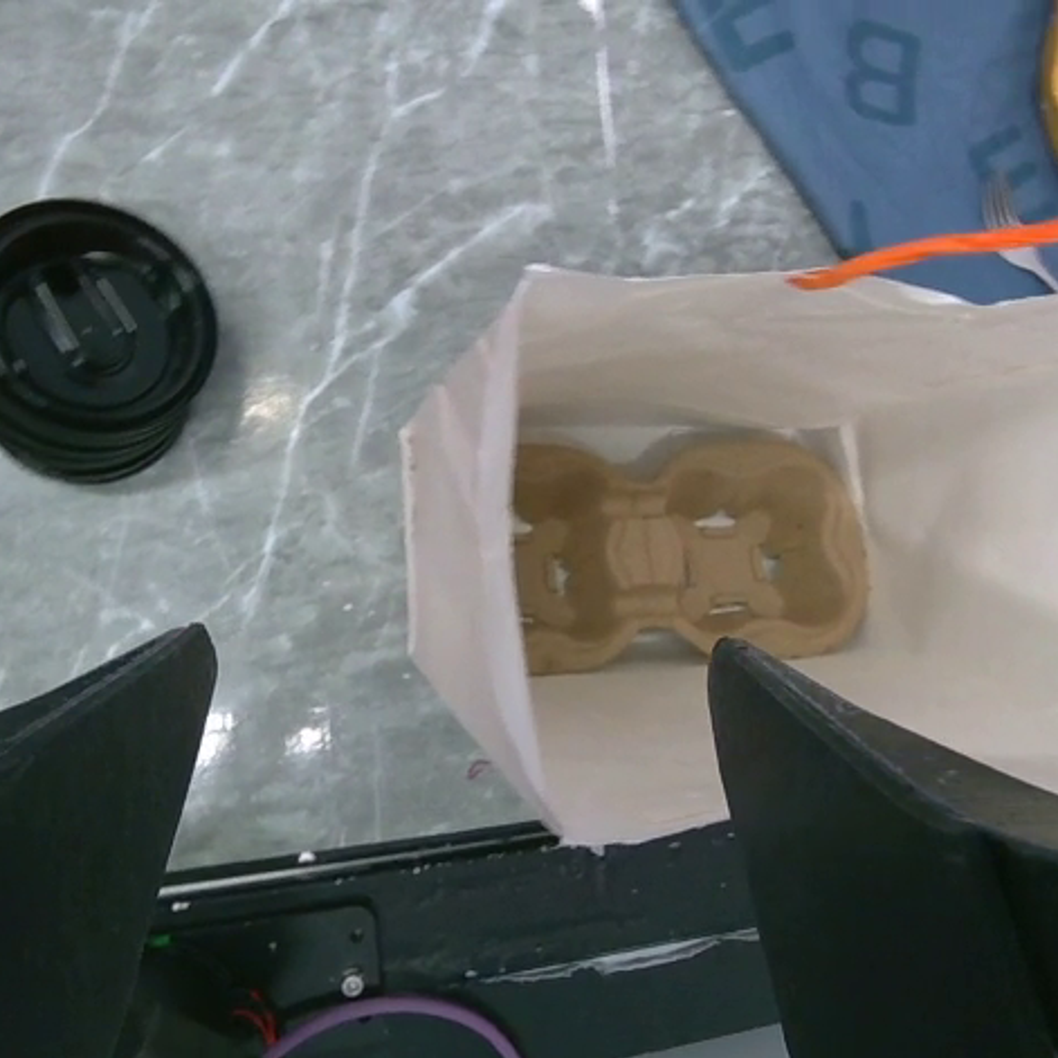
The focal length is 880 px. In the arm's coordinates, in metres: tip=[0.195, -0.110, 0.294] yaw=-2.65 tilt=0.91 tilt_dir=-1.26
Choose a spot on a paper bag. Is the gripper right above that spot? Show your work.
Paper bag: pixel (1023, 448)
Where the gripper would land: (348, 584)
Error right in the image ≈ 0.220 m
Error up in the image ≈ 0.056 m
Image right, in the arm's axes = (cos(yaw), sin(yaw)) = (cos(-2.65), sin(-2.65)) = (-0.882, -0.472)
Image up, in the arm's axes = (-sin(yaw), cos(yaw)) = (0.472, -0.882)
Move = error right * image right + error up * image up = 0.220 * (-0.882, -0.472) + 0.056 * (0.472, -0.882) = (-0.168, -0.153) m
Target = tip + move = (0.195, -0.110) + (-0.168, -0.153) = (0.027, -0.263) m
Distance to move = sqrt((-0.168)^2 + (-0.153)^2) = 0.227 m
Lined up (within 0.02 m)? 0.227 >= 0.02, so no
